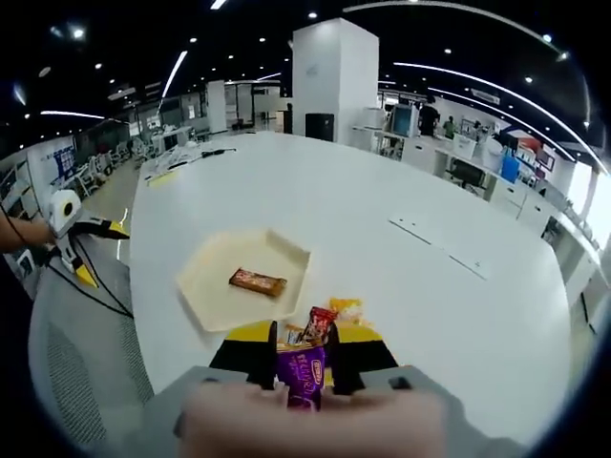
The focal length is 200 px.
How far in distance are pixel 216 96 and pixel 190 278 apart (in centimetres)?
684.6

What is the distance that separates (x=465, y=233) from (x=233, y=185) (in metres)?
0.739

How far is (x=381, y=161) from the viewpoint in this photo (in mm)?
924

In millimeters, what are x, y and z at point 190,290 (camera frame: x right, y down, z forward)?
(-177, 90, 271)

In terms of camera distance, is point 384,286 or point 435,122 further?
point 435,122

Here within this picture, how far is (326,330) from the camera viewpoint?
23.7cm

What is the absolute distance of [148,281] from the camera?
0.966 feet

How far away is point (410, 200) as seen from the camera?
0.570 metres

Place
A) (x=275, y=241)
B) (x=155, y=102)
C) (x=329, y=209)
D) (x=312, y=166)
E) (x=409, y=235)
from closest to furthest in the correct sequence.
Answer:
(x=275, y=241)
(x=409, y=235)
(x=329, y=209)
(x=312, y=166)
(x=155, y=102)

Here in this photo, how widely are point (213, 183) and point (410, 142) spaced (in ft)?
7.057

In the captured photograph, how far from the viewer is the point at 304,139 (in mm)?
1315

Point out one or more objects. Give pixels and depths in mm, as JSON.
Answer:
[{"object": "purple wrapped snack", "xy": [302, 368], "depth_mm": 111}, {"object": "tray", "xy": [210, 286], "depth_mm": 295}]

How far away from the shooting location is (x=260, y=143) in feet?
4.057

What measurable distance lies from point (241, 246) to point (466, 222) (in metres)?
0.635

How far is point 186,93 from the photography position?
4.413m

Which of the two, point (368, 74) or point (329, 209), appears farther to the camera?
point (368, 74)

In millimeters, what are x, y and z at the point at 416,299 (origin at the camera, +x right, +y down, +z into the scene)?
(186, 109, 282)

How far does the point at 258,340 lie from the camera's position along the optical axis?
8.1 centimetres
